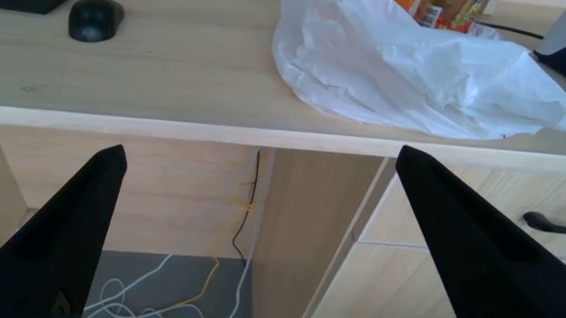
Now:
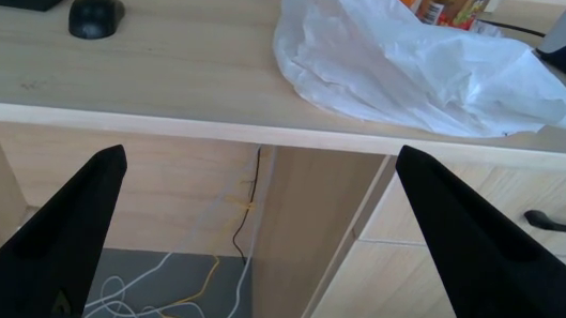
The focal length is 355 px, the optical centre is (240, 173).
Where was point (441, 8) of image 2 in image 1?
[439, 10]
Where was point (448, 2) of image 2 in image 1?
[446, 5]
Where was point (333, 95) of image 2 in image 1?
[332, 98]
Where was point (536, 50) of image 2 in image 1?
[534, 53]
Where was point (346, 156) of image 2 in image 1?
[345, 158]
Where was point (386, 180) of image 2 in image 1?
[385, 182]
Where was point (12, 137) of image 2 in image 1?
[12, 139]
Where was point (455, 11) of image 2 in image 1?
[453, 13]
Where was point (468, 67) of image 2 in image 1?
[465, 70]
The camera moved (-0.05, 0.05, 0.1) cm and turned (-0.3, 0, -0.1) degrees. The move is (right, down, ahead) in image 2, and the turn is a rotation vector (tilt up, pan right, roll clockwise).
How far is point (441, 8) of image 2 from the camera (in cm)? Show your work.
In image 1: (439, 10)
Lens distortion: small
Without the rotation = (439, 10) rotated by (0.3, 0, 0.1) degrees = (440, 8)
Disparity in x = 440 - 441 = -1 px, too small to triangulate
Depth ≈ 38.7 cm
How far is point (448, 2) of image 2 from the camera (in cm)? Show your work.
In image 1: (446, 5)
Lens distortion: small
Without the rotation = (446, 5) rotated by (0.3, 0, 0.1) degrees = (447, 3)
Disparity in x = 447 - 448 = -1 px, too small to triangulate
Depth ≈ 38.1 cm
